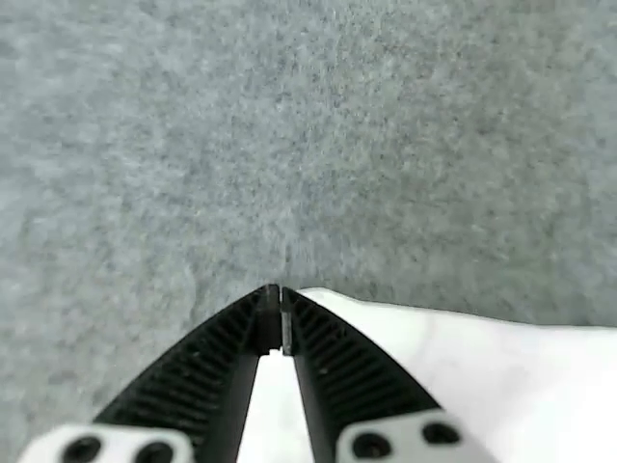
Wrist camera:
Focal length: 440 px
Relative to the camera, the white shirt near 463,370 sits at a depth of 16.8 cm.
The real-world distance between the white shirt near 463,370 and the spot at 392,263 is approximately 4.8 cm.
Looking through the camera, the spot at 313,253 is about 17.7 cm away.
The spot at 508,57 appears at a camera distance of 17.6 cm.
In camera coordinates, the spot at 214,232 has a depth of 17.2 cm.
